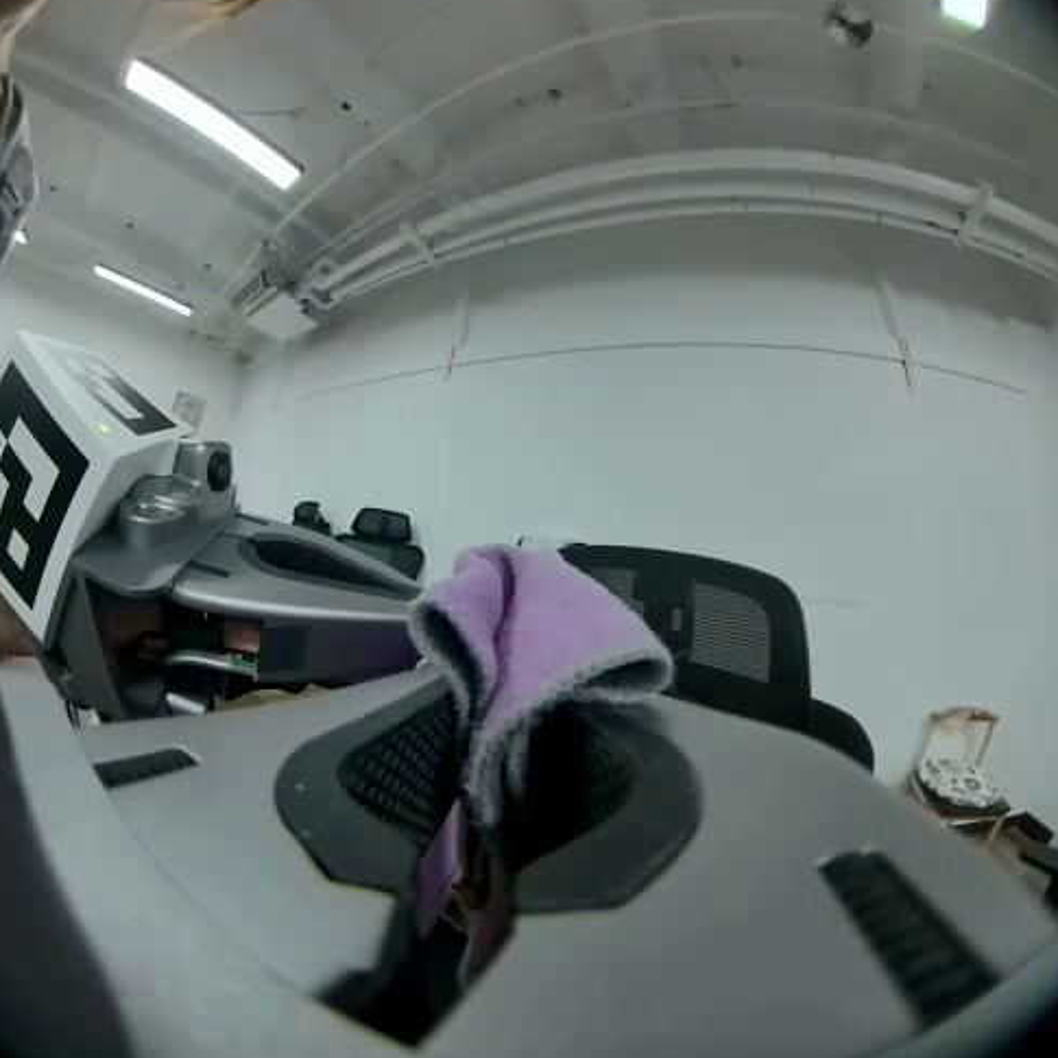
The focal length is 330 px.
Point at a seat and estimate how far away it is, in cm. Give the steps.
Location: (380, 533)
Edges: (356, 519), (424, 555)
Apparent size = √((424 − 356)² + (555 − 519)²) = 77 px
Physical size ≈ 43.4 cm
Distance from the camera = focal length × physical size ÷ apparent size = 330 × 43.4 ÷ 77 = 186.0 cm
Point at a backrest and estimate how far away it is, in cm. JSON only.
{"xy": [729, 622], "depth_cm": 27.2}
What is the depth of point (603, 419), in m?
1.459
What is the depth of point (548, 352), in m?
1.659
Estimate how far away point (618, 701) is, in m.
0.072
